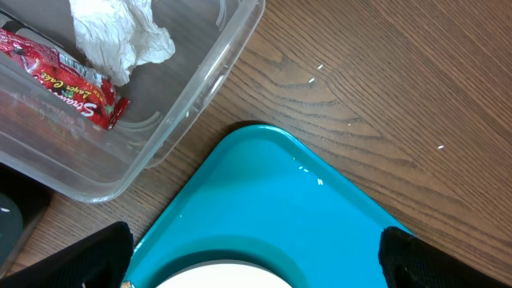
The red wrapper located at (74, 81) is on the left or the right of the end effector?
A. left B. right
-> A
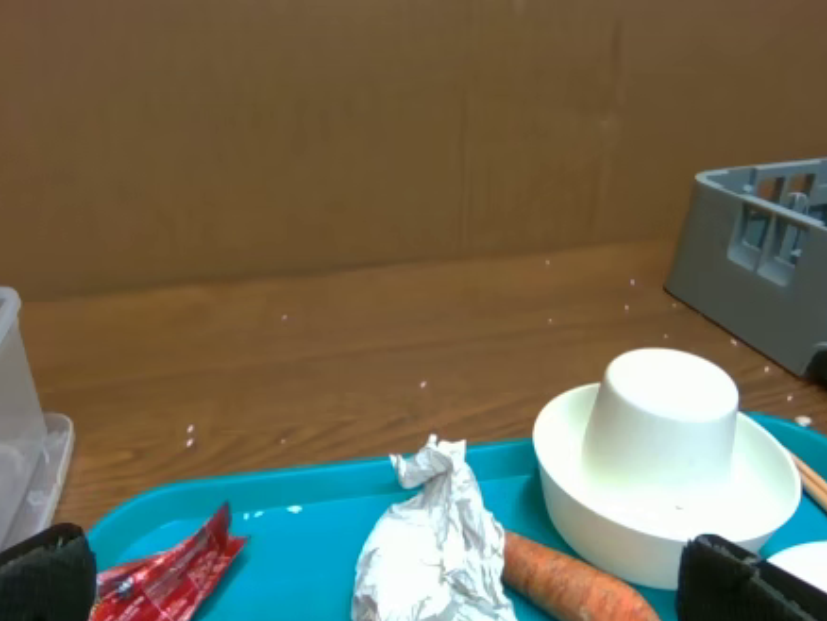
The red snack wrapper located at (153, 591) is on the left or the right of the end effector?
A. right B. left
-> B
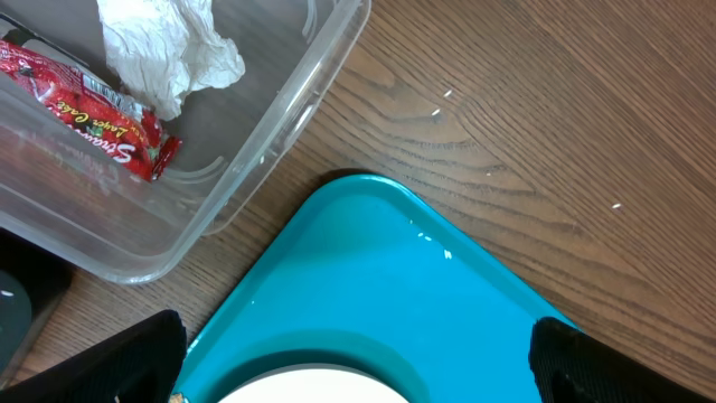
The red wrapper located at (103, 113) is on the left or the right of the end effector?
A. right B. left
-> B
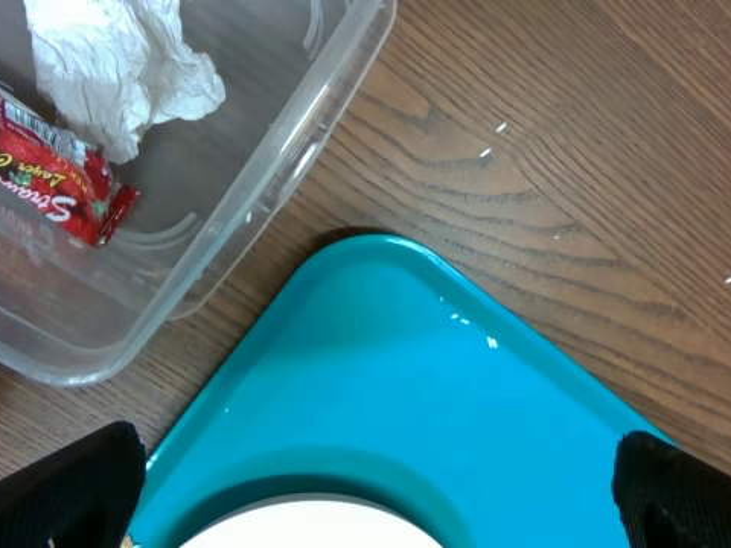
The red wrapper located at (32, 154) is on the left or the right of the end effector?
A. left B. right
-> A
